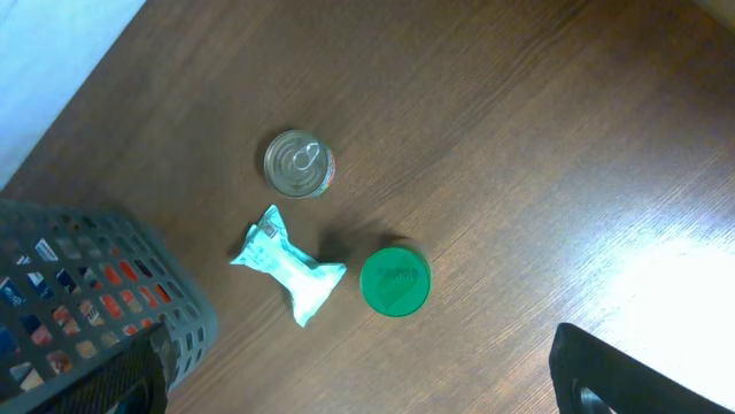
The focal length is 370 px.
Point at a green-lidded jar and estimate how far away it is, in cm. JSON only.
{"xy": [396, 269], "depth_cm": 34.6}
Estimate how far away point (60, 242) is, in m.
0.356
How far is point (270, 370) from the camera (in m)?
0.462
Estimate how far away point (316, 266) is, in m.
0.421
